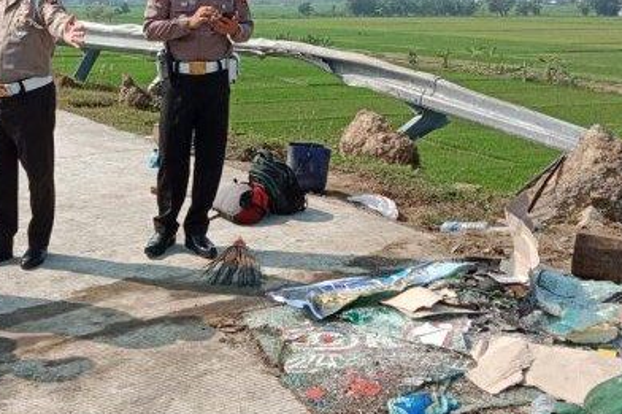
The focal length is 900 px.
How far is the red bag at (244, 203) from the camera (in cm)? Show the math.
Endpoints: (213, 203), (270, 203)
Real size ~ 38.7 cm
Apparent size = 270 - 213 = 57 px
Depth = focal length * real size / apparent size = 900 * 38.7 / 57 = 611.1 cm
